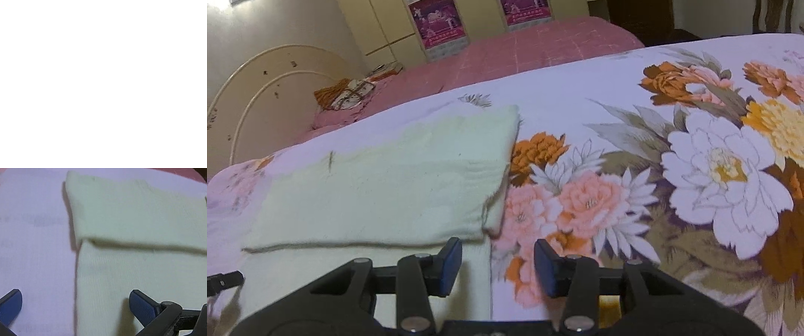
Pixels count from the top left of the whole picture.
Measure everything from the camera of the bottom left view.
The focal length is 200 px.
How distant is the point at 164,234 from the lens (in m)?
0.230

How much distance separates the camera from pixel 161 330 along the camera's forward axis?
78 millimetres

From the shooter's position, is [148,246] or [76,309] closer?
[76,309]

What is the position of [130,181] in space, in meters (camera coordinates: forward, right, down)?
(0.320, 0.048, -0.120)

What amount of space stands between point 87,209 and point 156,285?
12.1 cm

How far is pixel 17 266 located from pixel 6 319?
0.062 metres

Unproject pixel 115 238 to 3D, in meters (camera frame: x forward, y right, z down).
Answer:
(0.201, 0.013, -0.014)

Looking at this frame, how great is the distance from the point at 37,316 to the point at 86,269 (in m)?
0.058

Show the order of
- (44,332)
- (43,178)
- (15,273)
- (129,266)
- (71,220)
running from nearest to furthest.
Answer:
(44,332) < (15,273) < (129,266) < (71,220) < (43,178)

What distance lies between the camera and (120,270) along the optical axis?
6.85 inches

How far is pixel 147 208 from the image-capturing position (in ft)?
0.874

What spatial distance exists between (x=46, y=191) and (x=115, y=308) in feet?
0.602

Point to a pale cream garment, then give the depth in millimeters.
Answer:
(167, 227), 247 millimeters

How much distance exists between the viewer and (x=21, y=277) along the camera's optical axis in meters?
0.150

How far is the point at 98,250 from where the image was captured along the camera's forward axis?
0.186 meters

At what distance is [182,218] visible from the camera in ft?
0.914

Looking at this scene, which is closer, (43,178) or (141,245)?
(141,245)

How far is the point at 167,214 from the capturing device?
27.4 centimetres
